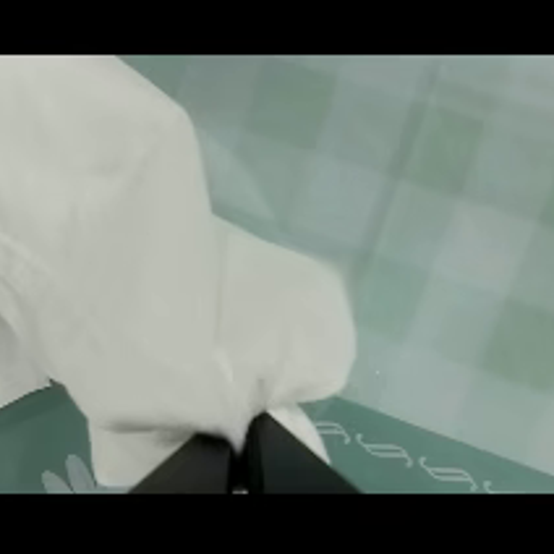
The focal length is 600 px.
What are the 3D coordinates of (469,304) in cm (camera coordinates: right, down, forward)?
(9.7, 1.4, 31.0)

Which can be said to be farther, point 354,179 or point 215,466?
point 354,179

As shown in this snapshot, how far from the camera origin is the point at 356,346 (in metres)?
0.317

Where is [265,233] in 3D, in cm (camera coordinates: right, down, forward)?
(-0.6, -2.3, 31.9)

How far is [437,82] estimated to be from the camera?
0.308 m

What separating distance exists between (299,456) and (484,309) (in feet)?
0.619

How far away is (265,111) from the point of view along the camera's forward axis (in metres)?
0.317

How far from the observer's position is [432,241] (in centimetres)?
31.1

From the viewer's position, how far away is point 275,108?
0.316m

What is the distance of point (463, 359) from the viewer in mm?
311

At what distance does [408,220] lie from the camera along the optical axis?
0.311 metres

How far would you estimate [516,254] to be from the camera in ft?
1.007

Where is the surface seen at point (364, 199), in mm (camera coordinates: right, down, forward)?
(45, -39, 313)

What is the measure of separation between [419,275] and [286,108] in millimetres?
110

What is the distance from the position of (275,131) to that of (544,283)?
0.154 meters

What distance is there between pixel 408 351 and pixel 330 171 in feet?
0.334

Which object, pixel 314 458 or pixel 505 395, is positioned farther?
pixel 505 395

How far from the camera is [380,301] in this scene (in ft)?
1.030

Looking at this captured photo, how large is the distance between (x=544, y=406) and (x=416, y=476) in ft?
0.240

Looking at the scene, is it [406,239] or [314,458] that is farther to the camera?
[406,239]

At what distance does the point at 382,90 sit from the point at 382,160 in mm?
35
